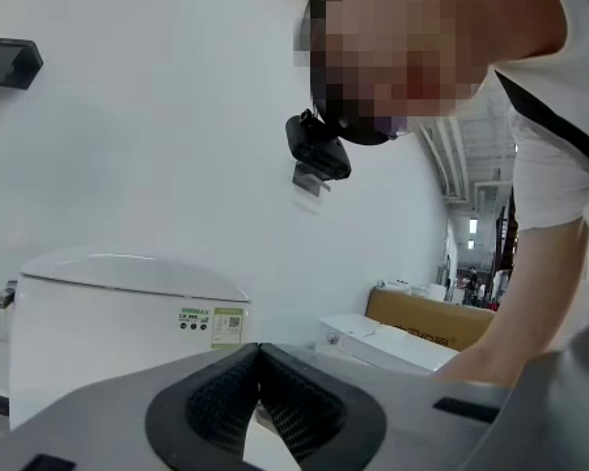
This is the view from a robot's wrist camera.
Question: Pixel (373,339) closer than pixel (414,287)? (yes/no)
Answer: Yes

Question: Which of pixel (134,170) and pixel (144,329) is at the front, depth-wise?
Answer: Pixel (144,329)

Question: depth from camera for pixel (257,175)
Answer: Approx. 75.0 cm

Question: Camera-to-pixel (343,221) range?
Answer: Approx. 117.0 cm

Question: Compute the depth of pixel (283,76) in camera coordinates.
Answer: Approx. 84.6 cm

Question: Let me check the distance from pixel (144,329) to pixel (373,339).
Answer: Approx. 82.1 cm

